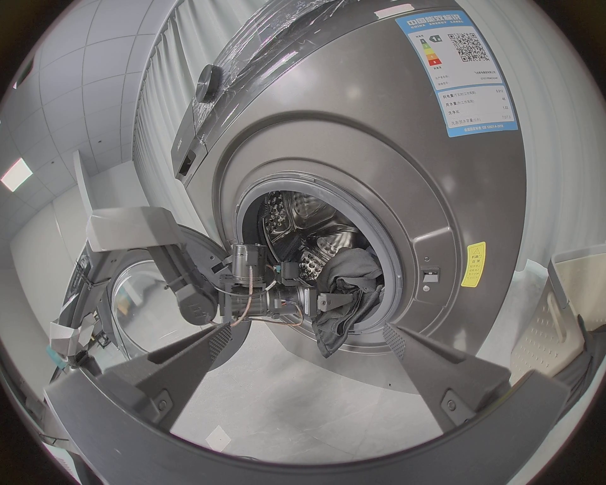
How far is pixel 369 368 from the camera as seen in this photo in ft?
1.08

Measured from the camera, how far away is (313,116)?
0.446 ft

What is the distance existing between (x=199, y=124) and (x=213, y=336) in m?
0.30

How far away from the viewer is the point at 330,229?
1.872 feet

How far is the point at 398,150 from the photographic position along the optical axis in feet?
0.38

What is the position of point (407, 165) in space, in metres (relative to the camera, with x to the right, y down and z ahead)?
(0.089, -0.066, 0.119)

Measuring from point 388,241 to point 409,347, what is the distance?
0.389 ft

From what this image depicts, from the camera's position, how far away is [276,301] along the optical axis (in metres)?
0.24

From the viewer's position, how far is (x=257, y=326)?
2.735 ft

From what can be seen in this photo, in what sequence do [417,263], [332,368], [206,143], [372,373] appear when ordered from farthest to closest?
[332,368] → [372,373] → [206,143] → [417,263]

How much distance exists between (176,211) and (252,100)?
97.56 inches

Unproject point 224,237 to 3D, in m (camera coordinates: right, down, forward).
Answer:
(-0.195, -0.012, 0.382)

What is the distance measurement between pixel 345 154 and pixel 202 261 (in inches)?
14.09

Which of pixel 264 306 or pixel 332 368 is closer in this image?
pixel 264 306

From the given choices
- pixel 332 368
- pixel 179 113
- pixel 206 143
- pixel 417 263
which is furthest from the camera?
pixel 179 113

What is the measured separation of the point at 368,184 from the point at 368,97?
0.08 metres

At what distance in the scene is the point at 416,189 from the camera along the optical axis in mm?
125

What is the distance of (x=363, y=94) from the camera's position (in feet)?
0.34

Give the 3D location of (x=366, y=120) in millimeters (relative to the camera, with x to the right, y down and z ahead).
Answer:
(54, -104, 115)

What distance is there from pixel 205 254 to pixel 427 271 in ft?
1.33

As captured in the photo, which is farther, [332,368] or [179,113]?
[179,113]

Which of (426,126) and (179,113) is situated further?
(179,113)

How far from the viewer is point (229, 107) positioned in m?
0.17
